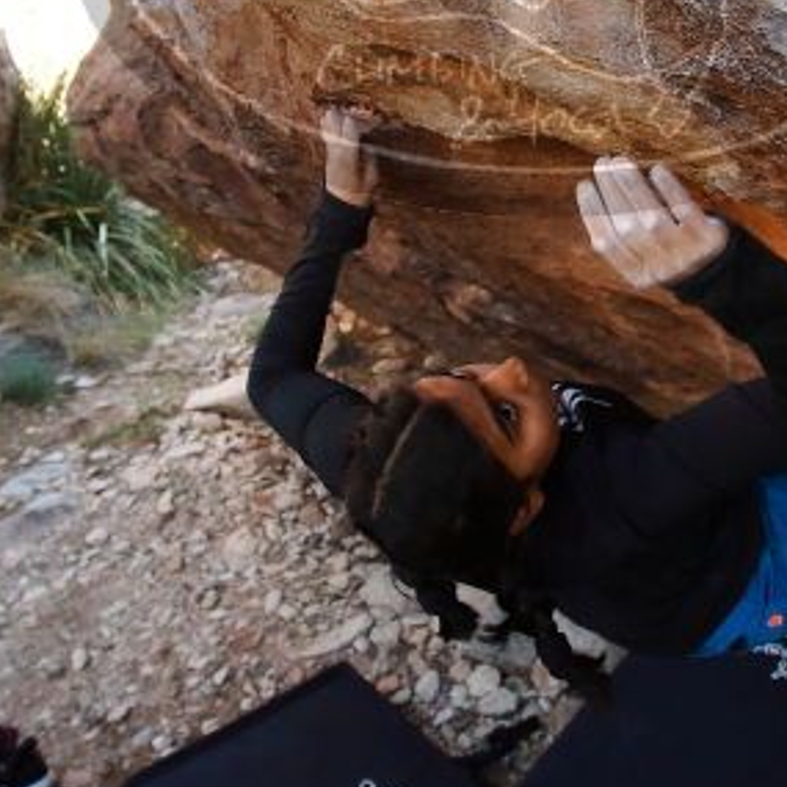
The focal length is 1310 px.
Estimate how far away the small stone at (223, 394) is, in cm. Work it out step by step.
Edges: (182, 404), (252, 404)
Physical size ≈ 24.0 cm
Apparent size = 252 - 182 = 70 px
Depth = focal length · physical size / apparent size = 1310 · 24.0 / 70 = 449.1 cm
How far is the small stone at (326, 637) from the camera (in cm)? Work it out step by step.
Edges: (292, 658), (372, 621)
Physical size ≈ 23.1 cm
Apparent size = √((372 - 292)² + (658 - 621)²) = 88 px
Depth = focal length · physical size / apparent size = 1310 · 23.1 / 88 = 343.9 cm
